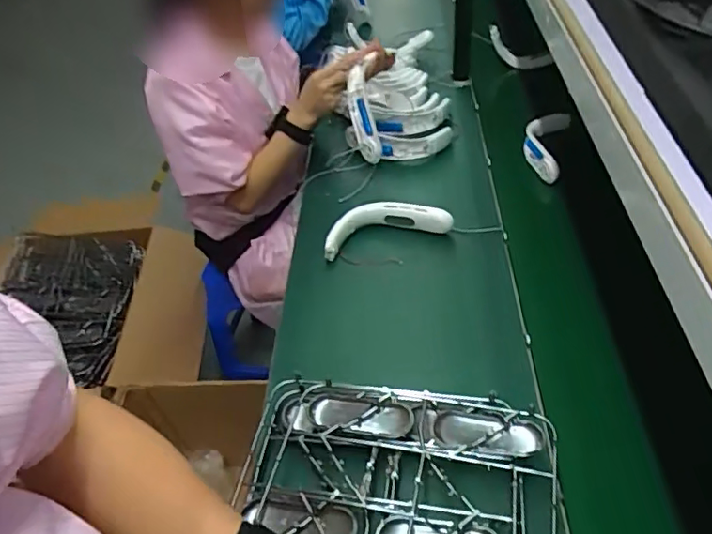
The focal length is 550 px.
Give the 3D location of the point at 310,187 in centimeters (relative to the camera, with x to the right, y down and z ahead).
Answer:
(-10.0, -17.7, 124.2)

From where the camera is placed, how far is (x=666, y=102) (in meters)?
0.37

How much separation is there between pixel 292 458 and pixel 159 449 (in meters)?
0.32

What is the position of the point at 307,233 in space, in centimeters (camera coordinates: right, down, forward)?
(-9.9, -7.0, 115.4)

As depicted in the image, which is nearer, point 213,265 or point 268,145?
point 268,145

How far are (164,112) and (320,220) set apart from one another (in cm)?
35.3

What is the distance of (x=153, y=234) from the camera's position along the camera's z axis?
1570mm

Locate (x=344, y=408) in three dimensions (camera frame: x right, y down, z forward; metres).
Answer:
(-0.015, 0.186, 0.716)

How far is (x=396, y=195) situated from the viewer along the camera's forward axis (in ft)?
3.60

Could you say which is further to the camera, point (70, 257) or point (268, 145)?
point (70, 257)

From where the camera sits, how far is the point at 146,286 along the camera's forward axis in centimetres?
165.0

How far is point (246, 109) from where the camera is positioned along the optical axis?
41.59 inches

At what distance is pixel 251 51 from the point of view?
120.0 centimetres

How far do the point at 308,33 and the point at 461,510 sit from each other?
4.836 feet

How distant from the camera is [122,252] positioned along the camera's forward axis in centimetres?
161.4

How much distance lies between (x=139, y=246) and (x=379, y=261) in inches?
34.76

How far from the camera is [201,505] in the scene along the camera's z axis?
403mm

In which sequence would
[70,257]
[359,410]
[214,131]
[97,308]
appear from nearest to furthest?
[359,410], [214,131], [97,308], [70,257]

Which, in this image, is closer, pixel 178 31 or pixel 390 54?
pixel 390 54

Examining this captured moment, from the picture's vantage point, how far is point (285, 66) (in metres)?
1.14

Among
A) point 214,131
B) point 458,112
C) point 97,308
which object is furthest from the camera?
point 97,308

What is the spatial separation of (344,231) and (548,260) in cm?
51.1

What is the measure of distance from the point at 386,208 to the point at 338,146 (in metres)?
0.36
